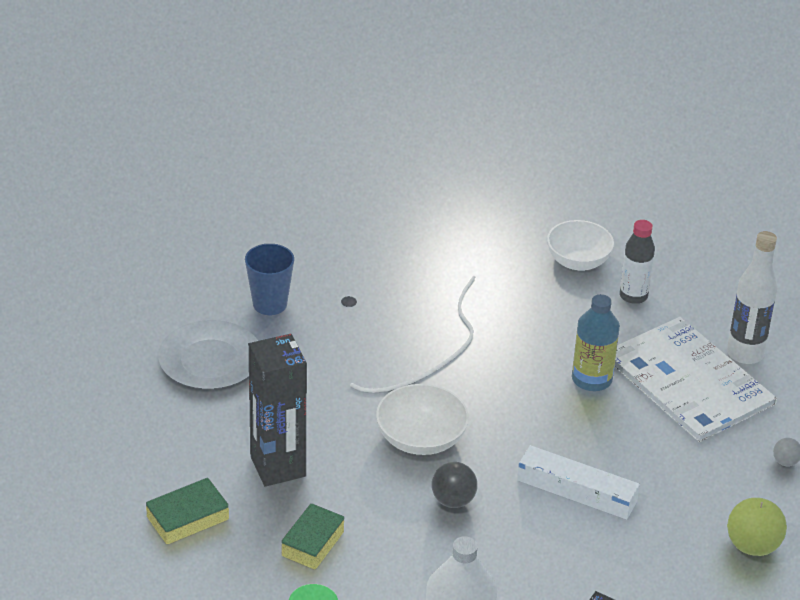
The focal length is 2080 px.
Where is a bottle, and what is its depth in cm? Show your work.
Pixel: (754, 304)
Opposite edges: (737, 294), (774, 300)
Span in pixels = √((774 − 737)² + (300 − 294)²) = 37 px
Actual span ≈ 5.8 cm
Distance = focal length × actual span ÷ span in pixels = 2080 × 5.8 ÷ 37 = 326.1 cm
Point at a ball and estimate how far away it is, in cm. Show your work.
Pixel: (454, 484)
Opposite edges: (432, 485), (477, 485)
Span in pixels = 477 − 432 = 45 px
Actual span ≈ 6.5 cm
Distance = focal length × actual span ÷ span in pixels = 2080 × 6.5 ÷ 45 = 300.4 cm
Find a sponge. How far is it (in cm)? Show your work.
Pixel: (312, 536)
Opposite edges: (294, 560), (331, 511)
Span in pixels = √((331 − 294)² + (560 − 511)²) = 61 px
Actual span ≈ 9.1 cm
Distance = focal length × actual span ÷ span in pixels = 2080 × 9.1 ÷ 61 = 310.3 cm
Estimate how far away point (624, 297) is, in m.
3.390
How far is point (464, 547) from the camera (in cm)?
253.7
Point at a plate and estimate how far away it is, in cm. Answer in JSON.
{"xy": [207, 354], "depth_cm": 325.3}
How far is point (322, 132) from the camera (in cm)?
372.6
